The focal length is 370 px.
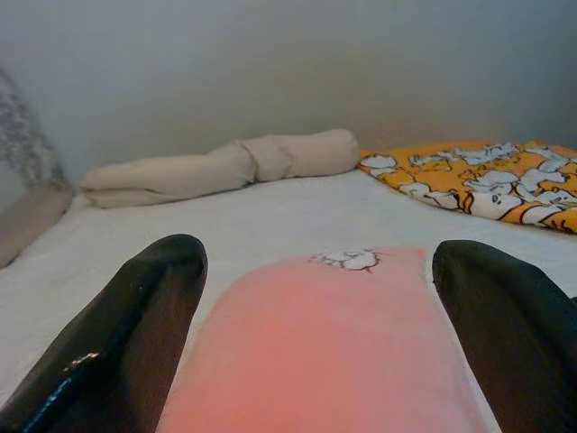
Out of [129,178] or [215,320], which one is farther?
[129,178]

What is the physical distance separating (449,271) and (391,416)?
14.2cm

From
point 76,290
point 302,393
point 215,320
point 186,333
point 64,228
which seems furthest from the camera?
point 64,228

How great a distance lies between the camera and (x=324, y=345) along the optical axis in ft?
0.801

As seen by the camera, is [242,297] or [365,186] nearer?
[242,297]

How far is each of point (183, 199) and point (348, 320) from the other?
818mm

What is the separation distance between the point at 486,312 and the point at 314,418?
0.152 meters

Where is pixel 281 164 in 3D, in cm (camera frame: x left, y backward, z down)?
(3.0, -110.4, -15.7)

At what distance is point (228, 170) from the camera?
1.036 m

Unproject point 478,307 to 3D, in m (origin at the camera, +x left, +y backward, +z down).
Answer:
(-0.041, -0.082, 0.020)

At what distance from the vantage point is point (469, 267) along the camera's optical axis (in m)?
0.086

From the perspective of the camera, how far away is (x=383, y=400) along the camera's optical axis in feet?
0.688

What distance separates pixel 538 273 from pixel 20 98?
126.0 cm

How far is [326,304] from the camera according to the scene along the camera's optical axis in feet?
0.935

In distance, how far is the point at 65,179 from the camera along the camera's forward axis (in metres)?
1.122

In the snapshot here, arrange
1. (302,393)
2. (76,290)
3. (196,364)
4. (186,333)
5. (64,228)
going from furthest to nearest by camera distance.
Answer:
(64,228) > (76,290) > (196,364) > (302,393) > (186,333)

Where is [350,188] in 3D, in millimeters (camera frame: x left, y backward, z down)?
(-156, -987, -76)

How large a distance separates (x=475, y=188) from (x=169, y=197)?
775mm

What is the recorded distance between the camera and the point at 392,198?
90.2 centimetres

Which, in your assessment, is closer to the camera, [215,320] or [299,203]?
[215,320]

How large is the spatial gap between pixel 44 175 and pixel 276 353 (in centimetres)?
104.5

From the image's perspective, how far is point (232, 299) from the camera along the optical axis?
1.084ft

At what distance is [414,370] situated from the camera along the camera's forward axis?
0.236m
